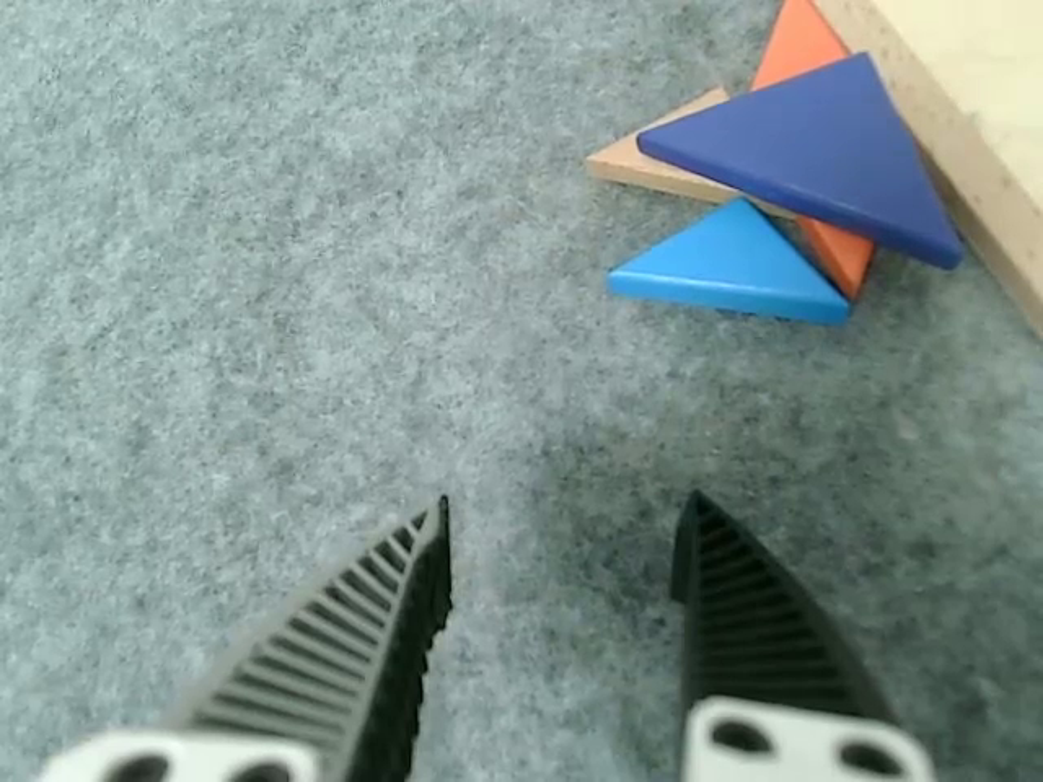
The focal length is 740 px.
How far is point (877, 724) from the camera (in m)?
0.081
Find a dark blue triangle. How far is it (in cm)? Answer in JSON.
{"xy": [820, 145], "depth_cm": 13.4}
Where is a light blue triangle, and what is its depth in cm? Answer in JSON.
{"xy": [729, 261], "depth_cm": 14.0}
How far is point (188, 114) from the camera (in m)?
0.207
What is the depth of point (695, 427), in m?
0.143
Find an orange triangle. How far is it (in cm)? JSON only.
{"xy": [805, 44], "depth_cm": 14.8}
